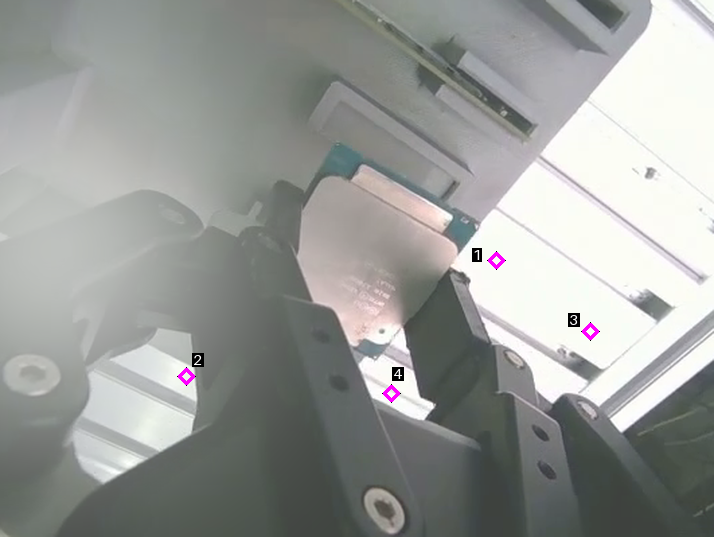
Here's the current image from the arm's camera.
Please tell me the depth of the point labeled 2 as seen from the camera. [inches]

about 9.3 inches

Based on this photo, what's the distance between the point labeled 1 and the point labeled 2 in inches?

about 5.7 inches

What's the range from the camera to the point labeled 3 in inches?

about 9.2 inches

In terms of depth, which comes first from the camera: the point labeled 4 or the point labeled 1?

the point labeled 1

